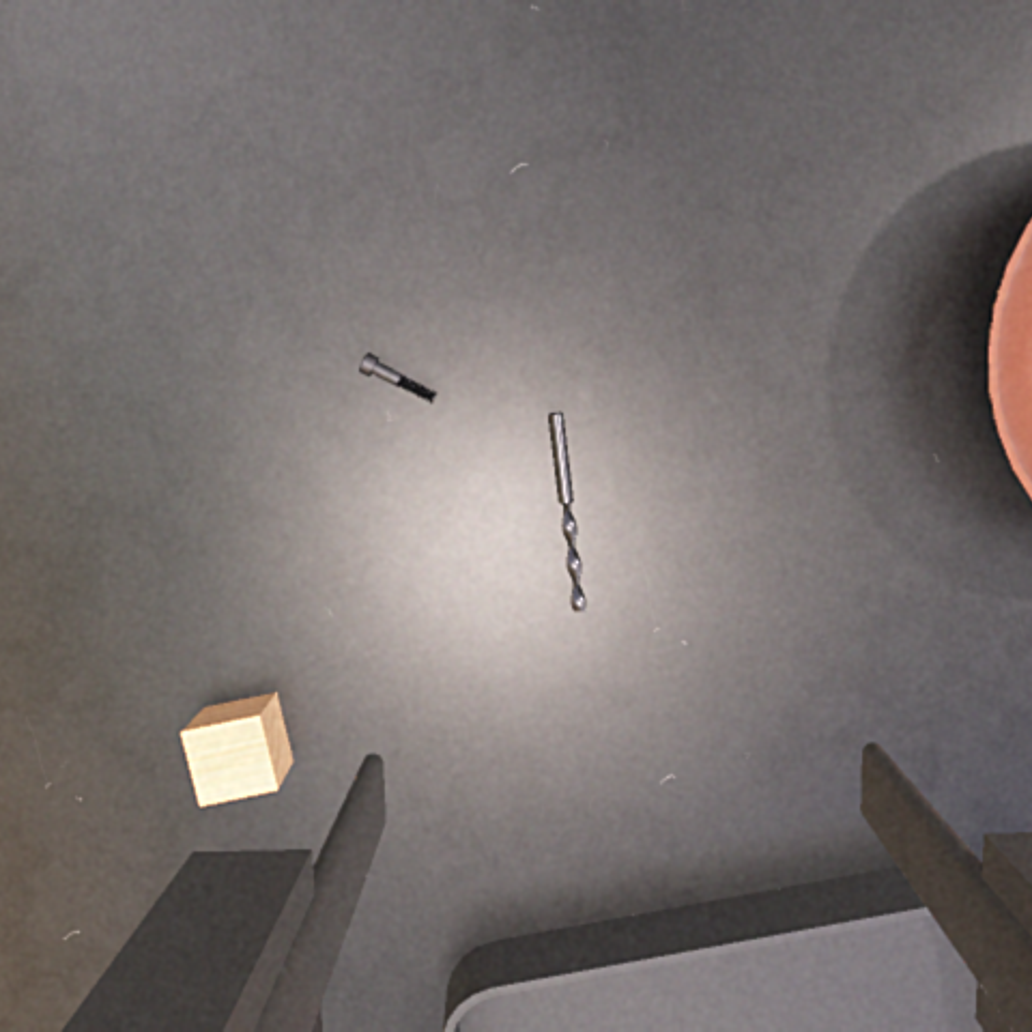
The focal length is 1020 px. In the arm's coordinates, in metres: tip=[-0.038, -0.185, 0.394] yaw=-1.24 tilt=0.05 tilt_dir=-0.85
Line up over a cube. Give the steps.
Cube: pixel (237, 749)
Going straight down, the gripper lands at: (543, 521)
Error right in the image ≈ -0.131 m
Error up in the image ≈ -0.089 m
Image right, in the arm's axes = (cos(yaw), sin(yaw)) = (cos(-1.24), sin(-1.24)) = (0.325, -0.946)
Image up, in the arm's axes = (-sin(yaw), cos(yaw)) = (0.946, 0.325)
Move = error right × image right + error up × image up = -0.131 × (0.325, -0.946) + (-0.089) × (0.946, 0.325) = (-0.127, 0.095) m
Target = tip + move = (-0.038, -0.185) + (-0.127, 0.095) = (-0.165, -0.090) m
Length of the move = √((-0.127)² + 0.095²) = 0.159 m
Lined up already (within 0.02 m)? 0.159 ≥ 0.02, so no
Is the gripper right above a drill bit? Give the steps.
Drill bit: pixel (566, 502)
Going straight down, the gripper lands at: (543, 521)
Error right in the image ≈ 0.010 m
Error up in the image ≈ 0.009 m
Image right, in the arm's axes = (cos(yaw), sin(yaw)) = (cos(-1.24), sin(-1.24)) = (0.325, -0.946)
Image up, in the arm's axes = (-sin(yaw), cos(yaw)) = (0.946, 0.325)
Move = error right × image right + error up × image up = 0.010 × (0.325, -0.946) + 0.009 × (0.946, 0.325) = (0.012, -0.007) m
Target = tip + move = (-0.038, -0.185) + (0.012, -0.007) = (-0.026, -0.192) m
Length of the move = √(0.012² + (-0.007)²) = 0.014 m
Lined up (within 0.02 m)? 0.014 < 0.02, so yes
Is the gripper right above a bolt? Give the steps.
Bolt: pixel (394, 377)
Going straight down, the gripper lands at: (543, 521)
Error right in the image ≈ -0.063 m
Error up in the image ≈ 0.064 m
Image right, in the arm's axes = (cos(yaw), sin(yaw)) = (cos(-1.24), sin(-1.24)) = (0.325, -0.946)
Image up, in the arm's axes = (-sin(yaw), cos(yaw)) = (0.946, 0.325)
Move = error right × image right + error up × image up = -0.063 × (0.325, -0.946) + 0.064 × (0.946, 0.325) = (0.040, 0.080) m
Target = tip + move = (-0.038, -0.185) + (0.040, 0.080) = (0.002, -0.105) m
Length of the move = √(0.040² + 0.080²) = 0.089 m
Lined up (within 0.02 m)? 0.089 ≥ 0.02, so no
